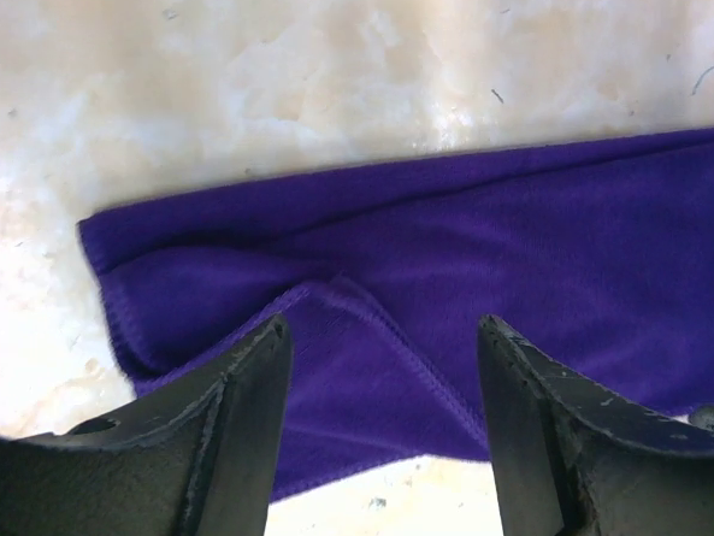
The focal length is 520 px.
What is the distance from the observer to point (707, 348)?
267 millimetres

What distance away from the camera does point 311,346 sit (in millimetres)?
220

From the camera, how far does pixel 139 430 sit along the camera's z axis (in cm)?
7.1

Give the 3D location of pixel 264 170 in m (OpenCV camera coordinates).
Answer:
(-0.036, -0.038, 0.206)

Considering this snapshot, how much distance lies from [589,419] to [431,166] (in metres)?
0.151

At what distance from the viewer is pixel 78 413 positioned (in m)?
0.222

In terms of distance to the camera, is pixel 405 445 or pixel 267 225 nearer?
pixel 267 225

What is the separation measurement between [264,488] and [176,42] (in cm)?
15.3

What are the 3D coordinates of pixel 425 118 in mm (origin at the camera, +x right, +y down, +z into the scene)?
(28, -61, 211)

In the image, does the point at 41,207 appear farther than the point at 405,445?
No

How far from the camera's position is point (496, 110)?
0.705 feet

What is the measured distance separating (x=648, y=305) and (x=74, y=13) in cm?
27.3

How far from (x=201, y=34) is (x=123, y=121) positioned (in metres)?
0.042

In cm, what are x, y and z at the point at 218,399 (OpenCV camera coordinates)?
(-2.3, 2.2, 8.9)

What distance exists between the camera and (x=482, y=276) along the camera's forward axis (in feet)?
0.753

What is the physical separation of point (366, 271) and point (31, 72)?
139 millimetres

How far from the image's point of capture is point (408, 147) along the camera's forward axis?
213mm

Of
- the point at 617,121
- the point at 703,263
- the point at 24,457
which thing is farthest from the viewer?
the point at 703,263

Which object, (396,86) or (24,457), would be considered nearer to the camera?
(24,457)

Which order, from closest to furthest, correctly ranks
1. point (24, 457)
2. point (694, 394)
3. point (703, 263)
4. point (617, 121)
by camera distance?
point (24, 457) → point (617, 121) → point (703, 263) → point (694, 394)

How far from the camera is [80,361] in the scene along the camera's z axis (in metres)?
0.216

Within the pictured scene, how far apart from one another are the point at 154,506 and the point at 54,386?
186mm

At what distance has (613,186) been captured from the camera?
22.8cm
